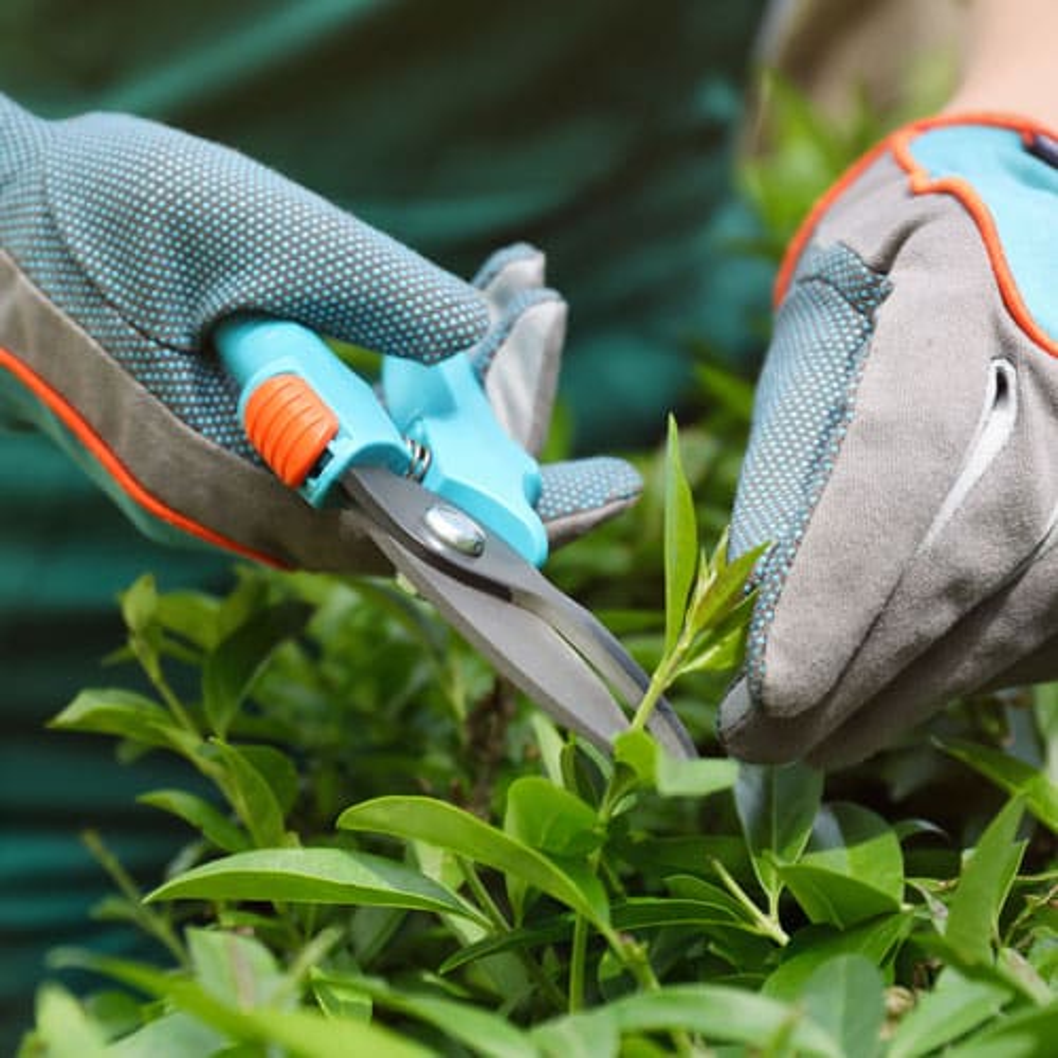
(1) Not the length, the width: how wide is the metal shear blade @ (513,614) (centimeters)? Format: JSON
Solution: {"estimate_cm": 2.0}
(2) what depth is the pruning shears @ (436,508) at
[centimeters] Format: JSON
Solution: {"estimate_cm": 44.1}
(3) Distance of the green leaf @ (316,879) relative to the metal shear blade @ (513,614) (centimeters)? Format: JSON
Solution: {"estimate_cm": 6.9}
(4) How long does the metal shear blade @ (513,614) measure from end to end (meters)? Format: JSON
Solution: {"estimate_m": 0.092}
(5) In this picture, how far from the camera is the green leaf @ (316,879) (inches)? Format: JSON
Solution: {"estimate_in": 15.9}
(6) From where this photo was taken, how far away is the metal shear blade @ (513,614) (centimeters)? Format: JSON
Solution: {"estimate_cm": 43.5}
